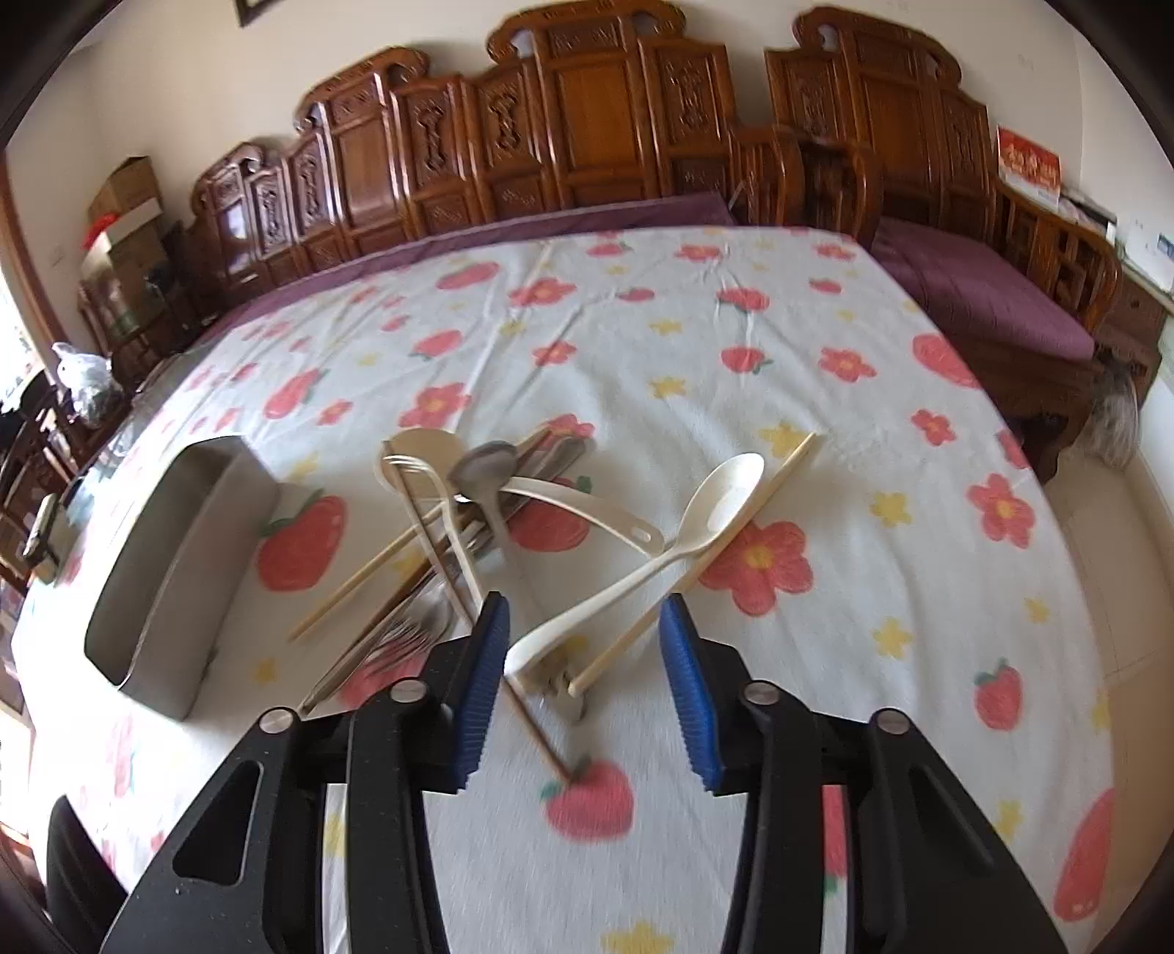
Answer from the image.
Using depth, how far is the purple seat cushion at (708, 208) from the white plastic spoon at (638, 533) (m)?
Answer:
0.954 m
